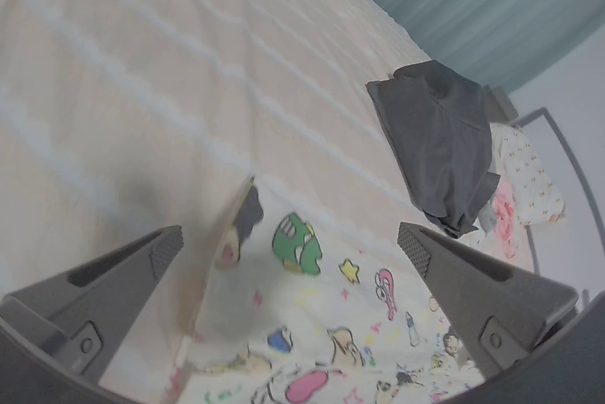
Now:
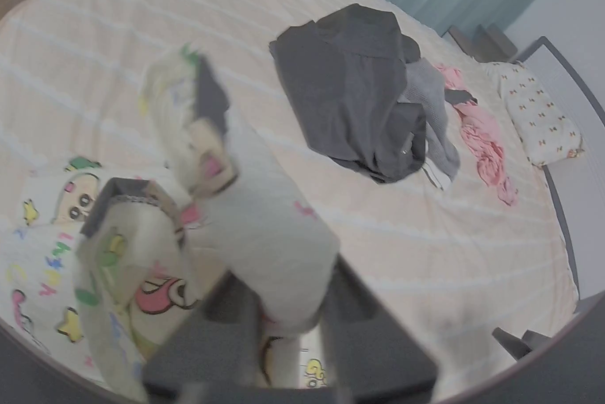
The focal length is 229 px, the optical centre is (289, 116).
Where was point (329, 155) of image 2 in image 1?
[424, 210]
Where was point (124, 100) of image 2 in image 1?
[257, 127]
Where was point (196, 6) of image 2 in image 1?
[299, 19]
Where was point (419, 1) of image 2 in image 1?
[443, 53]
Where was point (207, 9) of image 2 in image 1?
[309, 26]
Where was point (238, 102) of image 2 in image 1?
[362, 149]
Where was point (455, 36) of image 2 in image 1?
hidden
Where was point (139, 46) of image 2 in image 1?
[256, 52]
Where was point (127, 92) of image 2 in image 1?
[258, 116]
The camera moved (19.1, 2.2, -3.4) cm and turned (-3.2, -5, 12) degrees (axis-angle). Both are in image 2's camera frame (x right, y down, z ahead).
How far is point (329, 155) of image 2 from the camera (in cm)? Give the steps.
Match in image 1: (424, 210)
Lens distortion: too large to triangulate
Depth by eye ≈ 30.9 cm
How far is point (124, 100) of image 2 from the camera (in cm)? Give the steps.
Match in image 1: (257, 127)
Lens distortion: too large to triangulate
Depth by eye ≈ 24.2 cm
